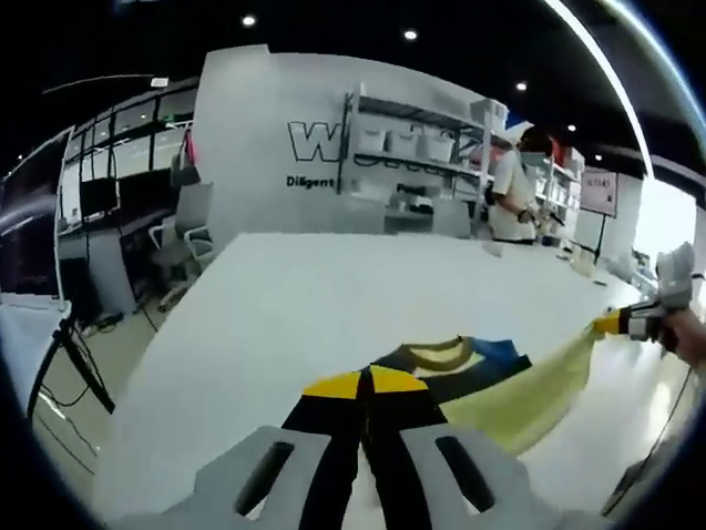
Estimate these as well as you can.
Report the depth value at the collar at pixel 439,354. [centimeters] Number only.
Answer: 34.8
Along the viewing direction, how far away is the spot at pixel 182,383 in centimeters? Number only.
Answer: 23.3
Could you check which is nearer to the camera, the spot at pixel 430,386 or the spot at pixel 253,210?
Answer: spot at pixel 430,386
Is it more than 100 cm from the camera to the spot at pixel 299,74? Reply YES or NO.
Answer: YES.
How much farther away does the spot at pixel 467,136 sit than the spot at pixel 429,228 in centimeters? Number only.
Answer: 39.2
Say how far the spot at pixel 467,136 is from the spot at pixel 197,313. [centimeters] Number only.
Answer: 352.4
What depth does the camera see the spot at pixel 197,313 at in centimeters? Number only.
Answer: 39.2
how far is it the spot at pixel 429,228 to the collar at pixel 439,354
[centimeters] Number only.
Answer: 209.2
